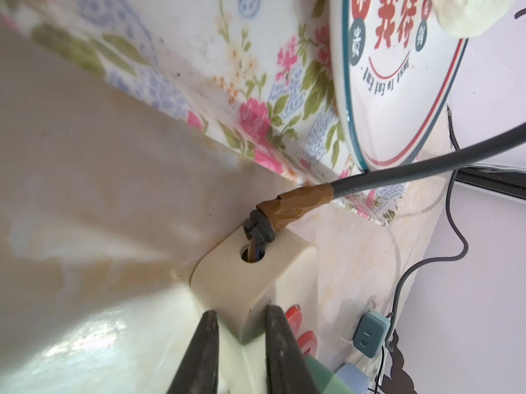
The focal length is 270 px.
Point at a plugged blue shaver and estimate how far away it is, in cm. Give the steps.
Location: (371, 330)
Endpoints: (361, 352), (380, 314)
Size in the image = √((380 − 361)² + (352 − 314)²) = 42 px
Physical size ≈ 5.0 cm
Distance = focal length × physical size / size in the image = 270 × 5.0 / 42 = 32.1 cm
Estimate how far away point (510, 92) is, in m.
0.35
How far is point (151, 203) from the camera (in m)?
0.08
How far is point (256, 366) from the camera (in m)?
0.10
